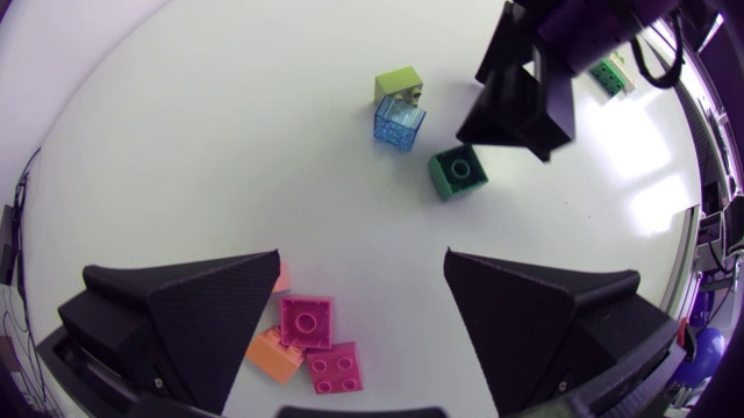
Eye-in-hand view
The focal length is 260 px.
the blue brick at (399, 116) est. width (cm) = 2.9
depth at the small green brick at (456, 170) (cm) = 17.6
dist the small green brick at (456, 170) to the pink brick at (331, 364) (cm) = 15.3
